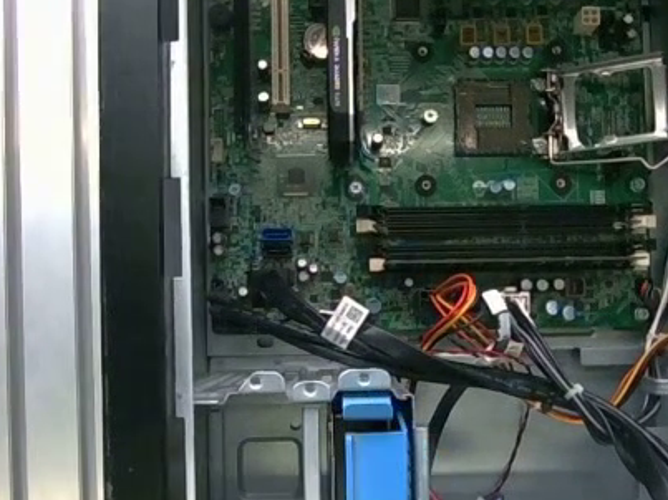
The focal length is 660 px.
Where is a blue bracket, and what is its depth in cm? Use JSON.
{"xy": [378, 452], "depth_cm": 22.0}
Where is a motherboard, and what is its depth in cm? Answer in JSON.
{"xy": [388, 38], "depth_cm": 36.5}
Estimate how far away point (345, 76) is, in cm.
29.4
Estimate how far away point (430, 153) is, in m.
0.363
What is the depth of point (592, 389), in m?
0.373
